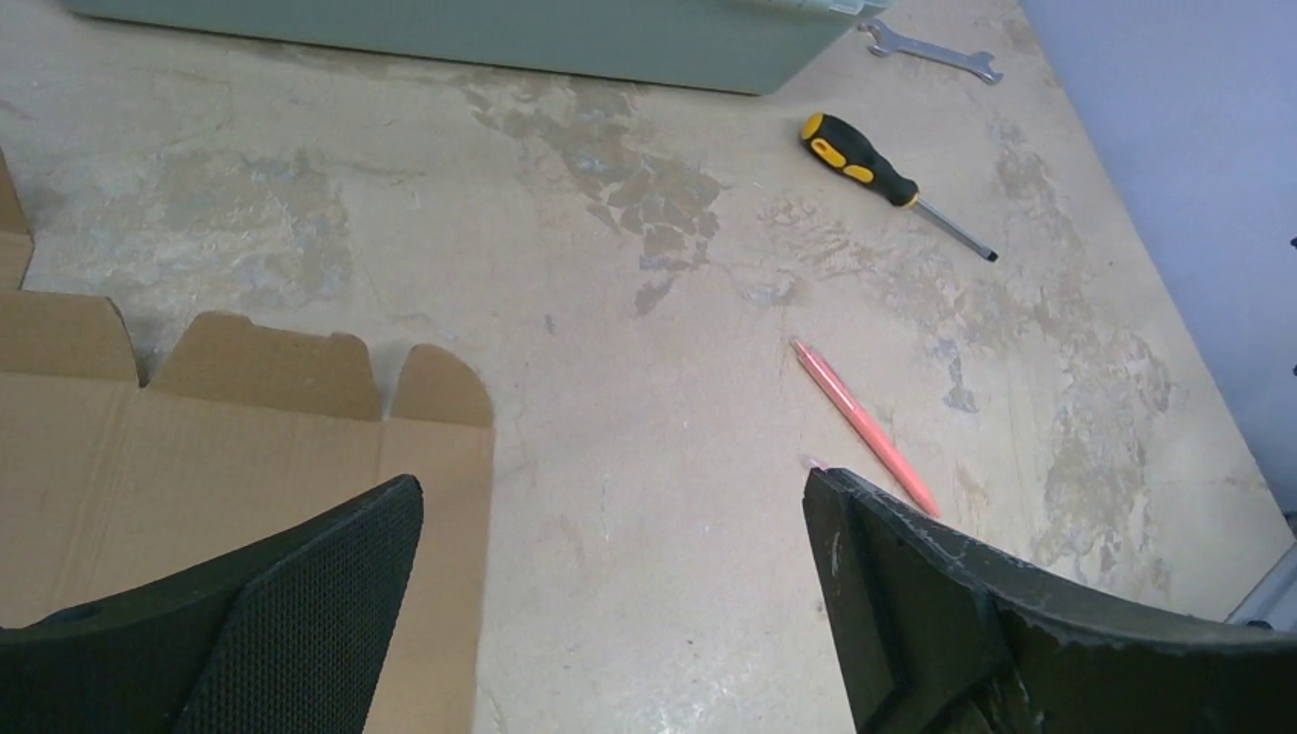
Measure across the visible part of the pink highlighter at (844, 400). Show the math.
Actual size ≈ 14.7 cm
Edges: (793, 338), (938, 514)
Size in the image = √((938 − 793)² + (514 − 338)²) = 228 px
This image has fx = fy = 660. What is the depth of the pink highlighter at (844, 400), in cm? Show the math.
Depth = focal length × actual size / size in the image = 660 × 14.7 / 228 = 42.6 cm
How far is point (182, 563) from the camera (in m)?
0.249
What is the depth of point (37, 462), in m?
0.239
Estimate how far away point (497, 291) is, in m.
0.339
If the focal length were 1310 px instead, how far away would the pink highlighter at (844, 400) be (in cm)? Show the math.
Depth = focal length × actual size / size in the image = 1310 × 14.7 / 228 = 84.5 cm
